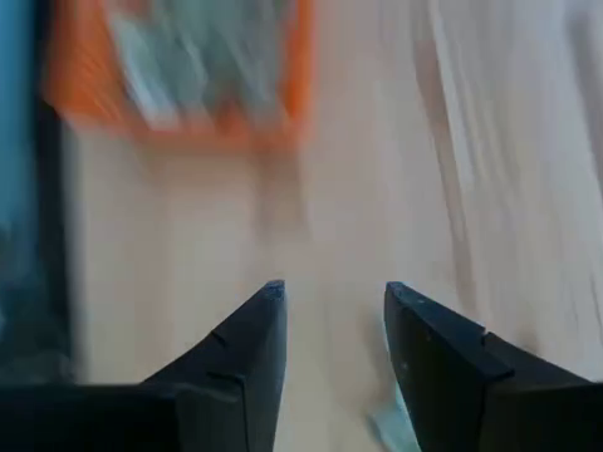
### From this vantage point, how far off is point (92, 145), in cm? Leave out the unit.
22.1

### Tell me how far into the scene point (324, 141) sits, measured from the camera. Give it in cm. Leave out the unit.
22.8

### Distance of point (371, 342) from the lens, in cm? Leave out the unit.
21.9

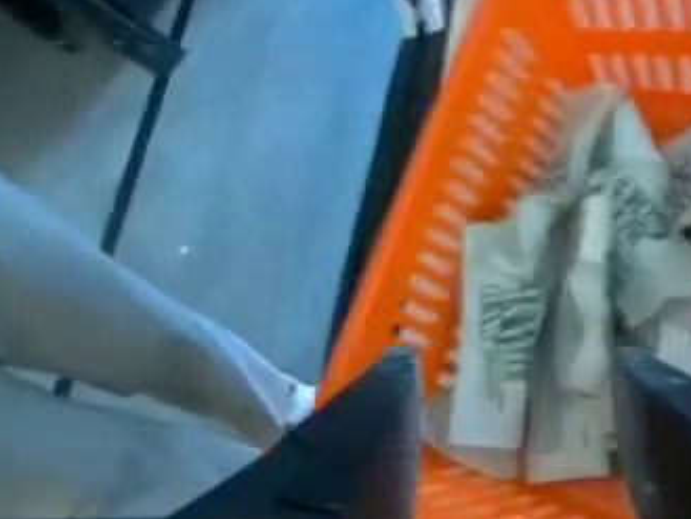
### From this vantage point, how far off is point (551, 484), in cm? Leave out the unit.
17.8

### Tell me how far into the scene point (253, 72) sits, measured from the camera. Give it in cm. Leave out the unit.
141.8

### Distance of point (398, 482) from the lens, in cm? Leave out the unit.
8.3

